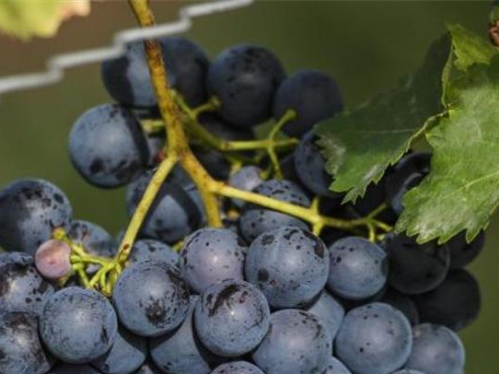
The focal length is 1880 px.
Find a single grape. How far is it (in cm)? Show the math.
Pixel: (287, 265)
Endpoints: (253, 241), (321, 290)
Apparent size = sqrt((321 - 253)^2 + (290 - 241)^2) = 84 px
True size ≈ 1.7 cm
Distance from the camera = focal length * true size / apparent size = 1880 * 1.7 / 84 = 38.0 cm
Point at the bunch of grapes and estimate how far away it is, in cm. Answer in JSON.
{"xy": [240, 353], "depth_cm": 38.9}
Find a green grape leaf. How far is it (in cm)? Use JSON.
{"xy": [498, 146], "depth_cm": 39.9}
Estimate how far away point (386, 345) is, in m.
0.41
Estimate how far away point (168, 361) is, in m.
0.40
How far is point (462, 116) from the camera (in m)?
0.40
